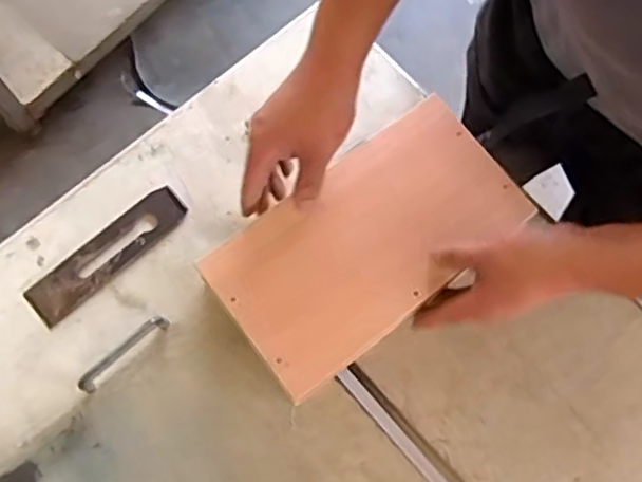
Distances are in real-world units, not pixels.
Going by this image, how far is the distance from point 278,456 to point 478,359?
20.4 centimetres

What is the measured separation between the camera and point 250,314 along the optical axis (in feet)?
1.83

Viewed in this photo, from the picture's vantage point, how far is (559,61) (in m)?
0.57

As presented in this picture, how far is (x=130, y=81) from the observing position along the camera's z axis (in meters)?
1.42

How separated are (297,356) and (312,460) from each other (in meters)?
0.11

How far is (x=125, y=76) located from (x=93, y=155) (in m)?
0.18

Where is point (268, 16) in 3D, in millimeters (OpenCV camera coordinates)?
(-118, -505, 1503)

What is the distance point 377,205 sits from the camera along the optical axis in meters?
0.58

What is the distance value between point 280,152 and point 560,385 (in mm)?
340

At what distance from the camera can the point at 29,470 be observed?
0.58 m

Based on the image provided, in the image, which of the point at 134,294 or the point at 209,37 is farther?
the point at 209,37

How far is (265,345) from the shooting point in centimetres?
55.1

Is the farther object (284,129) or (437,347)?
(437,347)

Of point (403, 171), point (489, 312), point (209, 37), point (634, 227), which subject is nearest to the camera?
point (634, 227)

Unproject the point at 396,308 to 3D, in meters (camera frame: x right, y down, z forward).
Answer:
(0.064, 0.056, 0.562)

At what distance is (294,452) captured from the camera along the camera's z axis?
593 mm

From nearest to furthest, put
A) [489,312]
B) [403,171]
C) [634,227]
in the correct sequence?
[634,227] < [489,312] < [403,171]

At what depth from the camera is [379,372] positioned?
621mm

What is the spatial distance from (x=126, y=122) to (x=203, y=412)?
3.156ft

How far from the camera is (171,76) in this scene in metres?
1.43

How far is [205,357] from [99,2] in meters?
0.89

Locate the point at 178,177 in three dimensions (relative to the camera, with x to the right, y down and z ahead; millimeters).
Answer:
(-140, -63, 659)

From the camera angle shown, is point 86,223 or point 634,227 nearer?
point 634,227
